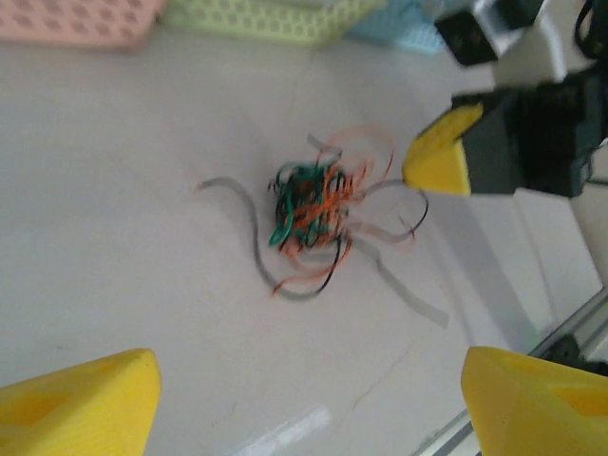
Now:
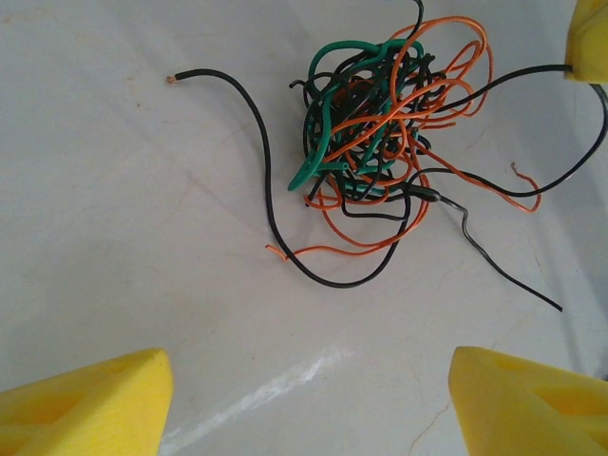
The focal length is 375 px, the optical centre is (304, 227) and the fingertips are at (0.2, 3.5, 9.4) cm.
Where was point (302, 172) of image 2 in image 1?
[277, 235]
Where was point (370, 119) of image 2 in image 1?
[313, 205]
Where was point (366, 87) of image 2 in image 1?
[310, 187]
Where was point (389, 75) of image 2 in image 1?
[322, 181]
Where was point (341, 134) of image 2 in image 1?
[297, 213]
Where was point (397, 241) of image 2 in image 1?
[334, 267]
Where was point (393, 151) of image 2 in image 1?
[327, 220]
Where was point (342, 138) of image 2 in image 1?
[298, 215]
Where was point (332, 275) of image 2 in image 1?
[298, 292]
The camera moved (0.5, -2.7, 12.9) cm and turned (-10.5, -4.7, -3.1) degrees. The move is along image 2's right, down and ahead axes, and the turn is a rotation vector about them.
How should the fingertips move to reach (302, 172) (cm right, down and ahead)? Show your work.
In image 1: (277, 235)
Lens distortion: small
Corrected for the turn = (277, 235) rotated by (10.5, 4.7, 3.1) degrees = (309, 165)
Disparity in x = 309 - 302 = 7 px, too small to triangulate
Depth by eye ≈ 17.1 cm
Right of the camera = (x - centre x) · depth / focal length = (302 - 304) · 17.1 / 375 = -0.1 cm
Down from the camera = (y - centre y) · depth / focal length = (172 - 227) · 17.1 / 375 = -2.5 cm
Offset = (right, down, depth) - fingertips = (-0.1, -2.5, 17.1) - (0.2, 3.5, 9.4) = (-0.3, -6.0, 7.7) cm
Between the fingers? no
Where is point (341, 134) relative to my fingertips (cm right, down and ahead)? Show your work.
In image 1: (297, 213)
Lens distortion: small
Corrected for the turn = (297, 213) rotated by (10.5, 4.7, 3.1) degrees = (331, 143)
Disparity in x = 331 - 341 = -10 px
Pixels from centre = 331 - 304 = 27 px
Depth = (focal length · move right - pixels from centre · move ahead) / disparity = (375 · 0.5 - 27 · 12.9) / (-10) = (187.5 - 348.3) / (-10) = -160.8 / (-10) = 16.1 cm
Right of the camera = (x - centre x) · depth / focal length = (341 - 304) · 16.1 / 375 = 1.6 cm
Down from the camera = (y - centre y) · depth / focal length = (134 - 227) · 16.1 / 375 = -4.0 cm
Offset = (right, down, depth) - fingertips = (1.6, -4.0, 16.1) - (0.2, 3.5, 9.4) = (1.4, -7.5, 6.7) cm
Between the fingers? no
